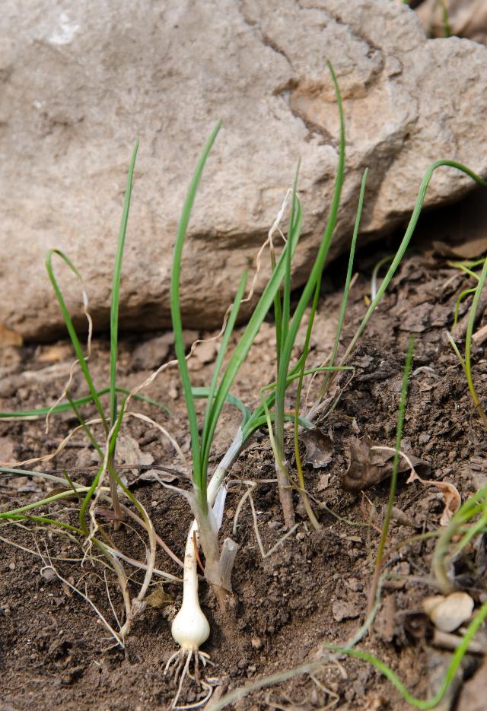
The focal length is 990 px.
From the brown fallen leaf near (374, 465) to the white stem near (191, 610) it is 88 mm.
Out of the white bulb and point (161, 447), the one further from the camera is point (161, 447).
The white stem near (191, 610) lies at roughly 357 mm from the camera.
The extra depth of point (208, 245) over the brown fallen leaf near (374, 465) is 105 mm.
Measured from the camera, the rock near (449, 610) is 326 mm away.
Checking the young onion plant near (217, 397) against point (63, 183), the farther from the camera turns out to be point (63, 183).
The range from the camera to point (418, 130) is 473 mm.
